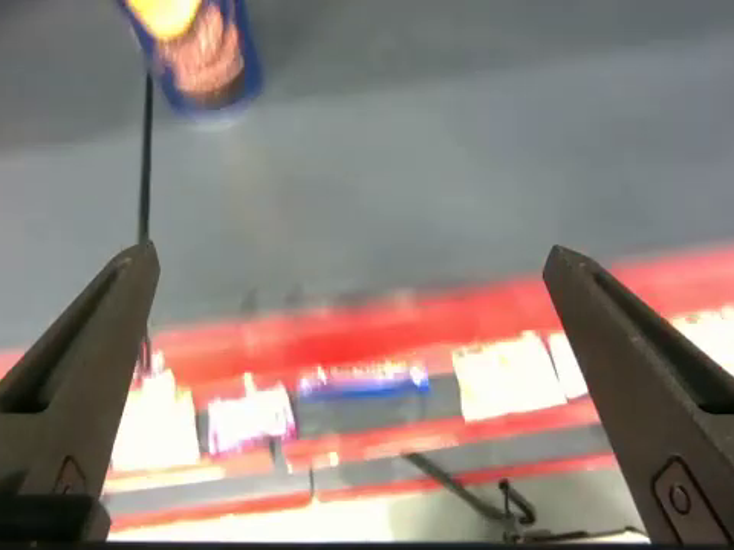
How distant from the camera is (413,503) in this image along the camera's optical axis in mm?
1000

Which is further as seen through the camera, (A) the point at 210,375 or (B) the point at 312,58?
(B) the point at 312,58

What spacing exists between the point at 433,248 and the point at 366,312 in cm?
4.8

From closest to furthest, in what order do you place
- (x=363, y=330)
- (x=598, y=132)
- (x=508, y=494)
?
(x=363, y=330), (x=598, y=132), (x=508, y=494)

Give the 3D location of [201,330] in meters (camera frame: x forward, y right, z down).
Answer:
(0.240, -0.082, 0.028)

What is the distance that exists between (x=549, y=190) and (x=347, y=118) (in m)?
0.121

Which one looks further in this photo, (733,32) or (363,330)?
(733,32)

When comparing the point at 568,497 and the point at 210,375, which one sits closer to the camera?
the point at 210,375

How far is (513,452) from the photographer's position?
38.58 inches

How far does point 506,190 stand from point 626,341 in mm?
189

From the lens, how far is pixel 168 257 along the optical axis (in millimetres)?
258

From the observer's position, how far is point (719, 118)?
0.297 metres

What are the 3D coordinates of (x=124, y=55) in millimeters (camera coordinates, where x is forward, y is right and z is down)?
(331, -167, -151)

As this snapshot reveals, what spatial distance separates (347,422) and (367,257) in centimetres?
40.2

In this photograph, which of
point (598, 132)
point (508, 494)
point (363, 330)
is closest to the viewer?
point (363, 330)

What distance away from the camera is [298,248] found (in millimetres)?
260

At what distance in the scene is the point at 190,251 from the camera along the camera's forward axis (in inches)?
10.23

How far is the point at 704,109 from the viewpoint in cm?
30.0

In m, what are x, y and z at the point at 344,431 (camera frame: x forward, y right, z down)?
(0.609, -0.028, 0.193)

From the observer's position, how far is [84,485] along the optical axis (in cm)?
7.9

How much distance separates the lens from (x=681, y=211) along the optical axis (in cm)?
26.9

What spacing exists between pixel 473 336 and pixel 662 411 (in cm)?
18.0

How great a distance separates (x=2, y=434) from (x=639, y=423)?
0.343 feet
